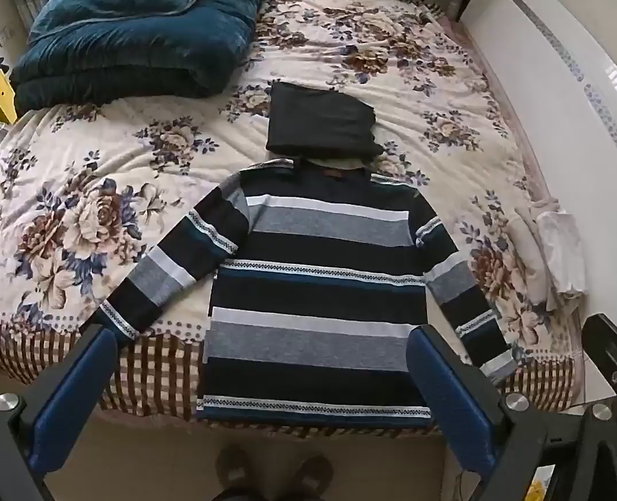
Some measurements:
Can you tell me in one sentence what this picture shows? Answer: A long-sleeved striped top is laid out flat on a flower-patterned bed, with dark and blue gripper jaws in the foreground.
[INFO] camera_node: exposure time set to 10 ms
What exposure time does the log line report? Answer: 10 ms
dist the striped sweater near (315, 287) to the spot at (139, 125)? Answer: About 72.3 centimeters
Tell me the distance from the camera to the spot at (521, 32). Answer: About 111.5 centimeters
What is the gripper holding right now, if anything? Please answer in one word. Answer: Nothing
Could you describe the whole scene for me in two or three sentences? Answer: A bed with a cream floral cover and a checked border fills most of the view, and a black, grey and white striped top is spread out on it with a folded dark garment just above its collar. A bulky teal quilt is bunched up at the upper left, and some pale cloth-like items lie near the white wall on the right. Dark gripper parts with blue pads reach in from the bottom, where the tips of someone's footwear can be seen on the floor.
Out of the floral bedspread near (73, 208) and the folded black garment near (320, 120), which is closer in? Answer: The floral bedspread
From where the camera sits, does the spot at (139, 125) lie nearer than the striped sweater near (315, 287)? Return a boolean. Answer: False
